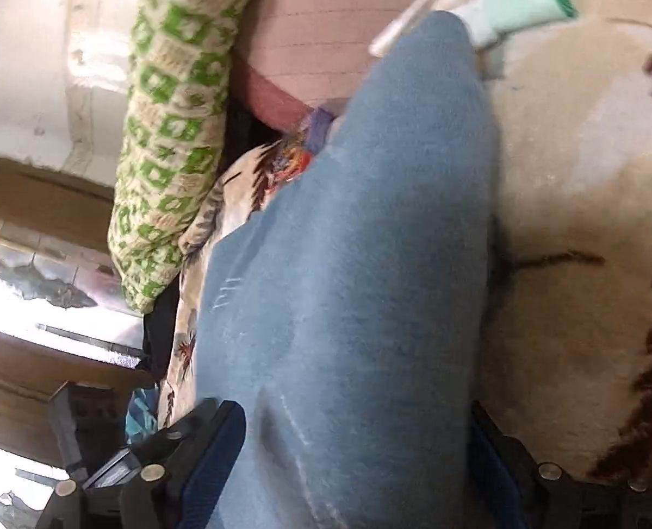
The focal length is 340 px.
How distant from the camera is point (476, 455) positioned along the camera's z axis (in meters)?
0.08

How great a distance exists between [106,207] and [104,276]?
0.24 meters

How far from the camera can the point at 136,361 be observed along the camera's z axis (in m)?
0.97

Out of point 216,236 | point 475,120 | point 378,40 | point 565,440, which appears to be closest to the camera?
point 565,440

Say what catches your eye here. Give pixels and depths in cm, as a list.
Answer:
- green-and-cream patterned pillow [172,110]: 28.9 cm

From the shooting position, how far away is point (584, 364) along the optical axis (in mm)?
72

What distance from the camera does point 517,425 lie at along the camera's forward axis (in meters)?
0.08

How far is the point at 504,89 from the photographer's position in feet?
0.42

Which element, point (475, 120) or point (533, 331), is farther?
point (475, 120)

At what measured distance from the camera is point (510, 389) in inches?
3.53

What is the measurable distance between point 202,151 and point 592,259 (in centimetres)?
37.5

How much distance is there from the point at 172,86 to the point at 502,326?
13.01 inches

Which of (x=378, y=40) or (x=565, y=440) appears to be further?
(x=378, y=40)

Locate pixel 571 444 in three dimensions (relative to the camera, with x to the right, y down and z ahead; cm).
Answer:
(7.1, 4.9, 6.7)

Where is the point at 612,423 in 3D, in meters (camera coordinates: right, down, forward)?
(0.079, 0.041, 0.059)

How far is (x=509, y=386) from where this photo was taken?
0.296ft

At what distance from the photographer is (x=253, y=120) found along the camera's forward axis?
414mm

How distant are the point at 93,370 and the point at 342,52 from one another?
1115 millimetres
